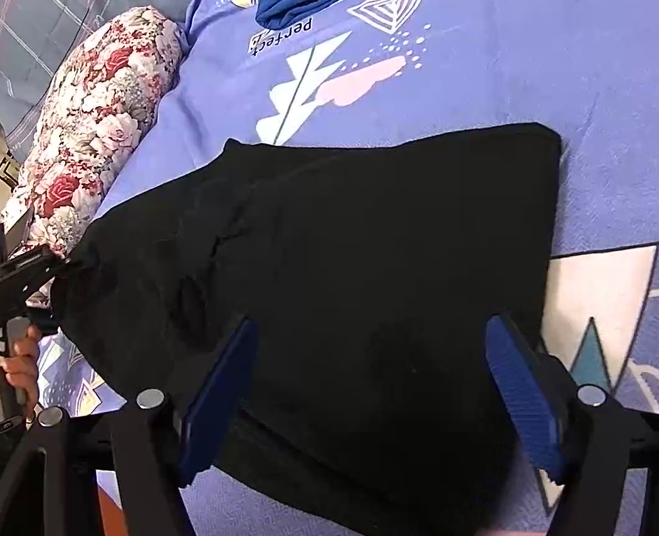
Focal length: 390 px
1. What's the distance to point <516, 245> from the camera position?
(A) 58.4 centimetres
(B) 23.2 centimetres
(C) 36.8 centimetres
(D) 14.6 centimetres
(D) 14.6 centimetres
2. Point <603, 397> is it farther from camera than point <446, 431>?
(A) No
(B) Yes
(A) No
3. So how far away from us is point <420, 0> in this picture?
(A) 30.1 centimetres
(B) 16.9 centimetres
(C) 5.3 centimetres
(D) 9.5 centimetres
(A) 30.1 centimetres
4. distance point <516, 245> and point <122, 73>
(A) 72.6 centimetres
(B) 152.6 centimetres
(A) 72.6 centimetres
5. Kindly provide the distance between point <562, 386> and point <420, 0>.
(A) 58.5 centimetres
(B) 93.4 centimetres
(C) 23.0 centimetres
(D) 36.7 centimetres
(D) 36.7 centimetres
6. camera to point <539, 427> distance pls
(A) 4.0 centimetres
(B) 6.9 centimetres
(B) 6.9 centimetres
